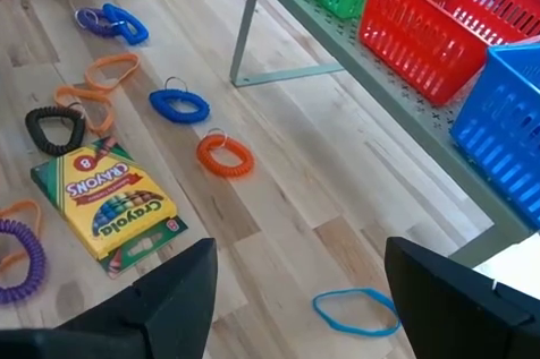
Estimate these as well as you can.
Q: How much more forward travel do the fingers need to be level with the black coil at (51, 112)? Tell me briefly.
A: 0.244 m forward.
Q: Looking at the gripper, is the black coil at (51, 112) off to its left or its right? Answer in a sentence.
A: Pretty sure it's left.
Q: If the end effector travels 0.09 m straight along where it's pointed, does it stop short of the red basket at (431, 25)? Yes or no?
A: Yes.
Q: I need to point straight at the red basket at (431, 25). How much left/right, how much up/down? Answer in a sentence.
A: I'd say 0.093 m right and 0.071 m up.
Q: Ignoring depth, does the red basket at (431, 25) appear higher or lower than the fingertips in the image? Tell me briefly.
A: In the image, the red basket at (431, 25) appears higher than the fingertips.
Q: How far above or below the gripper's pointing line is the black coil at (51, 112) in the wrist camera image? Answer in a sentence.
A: Shift 0.002 m up to line up.
